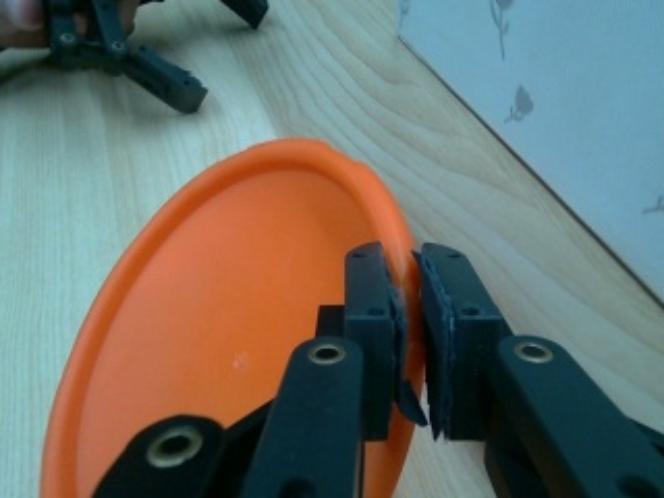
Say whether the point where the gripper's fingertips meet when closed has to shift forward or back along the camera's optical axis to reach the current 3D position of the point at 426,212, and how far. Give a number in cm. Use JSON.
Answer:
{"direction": "forward", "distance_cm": 8.7}

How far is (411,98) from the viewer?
247 millimetres

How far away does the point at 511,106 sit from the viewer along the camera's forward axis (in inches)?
7.44

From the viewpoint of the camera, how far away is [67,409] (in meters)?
0.166

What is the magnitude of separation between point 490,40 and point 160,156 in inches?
7.08

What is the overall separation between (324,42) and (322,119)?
3.24 inches

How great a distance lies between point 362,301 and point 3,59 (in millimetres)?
410

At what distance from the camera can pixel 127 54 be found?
0.245 meters

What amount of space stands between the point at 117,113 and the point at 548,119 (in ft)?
0.825

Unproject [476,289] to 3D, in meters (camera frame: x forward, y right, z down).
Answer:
(0.084, 0.027, 0.008)

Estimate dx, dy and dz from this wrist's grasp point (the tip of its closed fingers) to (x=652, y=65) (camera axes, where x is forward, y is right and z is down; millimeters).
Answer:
(6, 71, -57)

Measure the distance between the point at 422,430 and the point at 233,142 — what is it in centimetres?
18.2

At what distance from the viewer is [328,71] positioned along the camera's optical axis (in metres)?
0.279

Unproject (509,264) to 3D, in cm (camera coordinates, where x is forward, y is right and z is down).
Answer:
(17.5, 7.1, 0.6)

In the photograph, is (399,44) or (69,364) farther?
(399,44)

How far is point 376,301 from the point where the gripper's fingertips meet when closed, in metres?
0.031

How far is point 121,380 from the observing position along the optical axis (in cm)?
17.2

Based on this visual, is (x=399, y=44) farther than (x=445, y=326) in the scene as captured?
Yes

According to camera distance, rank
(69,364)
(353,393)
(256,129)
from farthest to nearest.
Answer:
(256,129) → (69,364) → (353,393)

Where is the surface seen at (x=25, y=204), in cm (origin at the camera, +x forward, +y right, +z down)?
(25.3, -16.3, -2.4)

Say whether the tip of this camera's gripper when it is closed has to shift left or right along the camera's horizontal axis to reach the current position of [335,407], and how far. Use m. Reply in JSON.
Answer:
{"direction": "left", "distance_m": 0.017}

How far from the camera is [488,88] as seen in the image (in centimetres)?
20.1

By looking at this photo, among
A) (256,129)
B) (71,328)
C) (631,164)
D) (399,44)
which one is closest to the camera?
(631,164)

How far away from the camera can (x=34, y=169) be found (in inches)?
10.64

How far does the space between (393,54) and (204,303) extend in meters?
0.192

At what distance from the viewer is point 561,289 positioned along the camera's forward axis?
165 mm

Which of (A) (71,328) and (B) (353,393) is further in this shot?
(A) (71,328)
